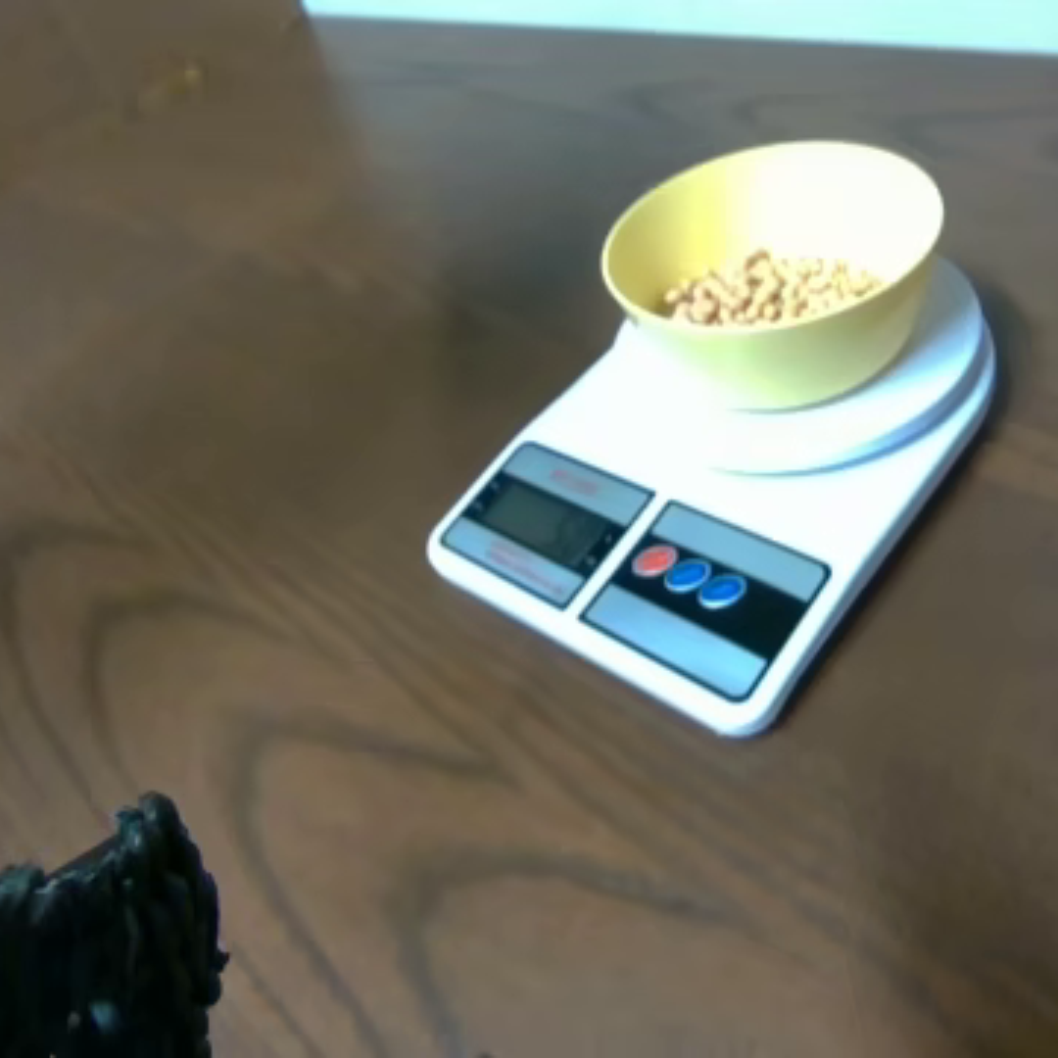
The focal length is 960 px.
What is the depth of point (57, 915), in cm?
7.2
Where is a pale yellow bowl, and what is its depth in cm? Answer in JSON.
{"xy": [803, 201], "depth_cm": 37.7}
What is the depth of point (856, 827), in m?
0.268
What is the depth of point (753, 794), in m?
0.282
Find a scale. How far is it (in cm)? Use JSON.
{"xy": [677, 527], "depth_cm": 33.4}
